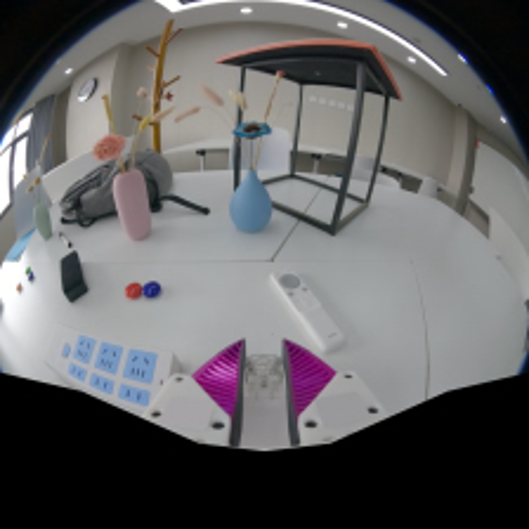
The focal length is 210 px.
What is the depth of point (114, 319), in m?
0.234
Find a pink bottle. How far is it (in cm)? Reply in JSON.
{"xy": [131, 194], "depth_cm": 33.2}
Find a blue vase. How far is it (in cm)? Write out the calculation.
Pixel: (251, 206)
Edge pixels: (240, 186), (261, 228)
Size in the image = sqrt((261 - 240)^2 + (228 - 186)^2) = 47 px
Actual size ≈ 9.7 cm
Depth = focal length * actual size / size in the image = 210 * 9.7 / 47 = 43.3 cm
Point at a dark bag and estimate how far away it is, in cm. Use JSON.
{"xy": [98, 190], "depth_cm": 41.0}
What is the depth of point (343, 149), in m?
2.320
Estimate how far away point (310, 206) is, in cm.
57.9
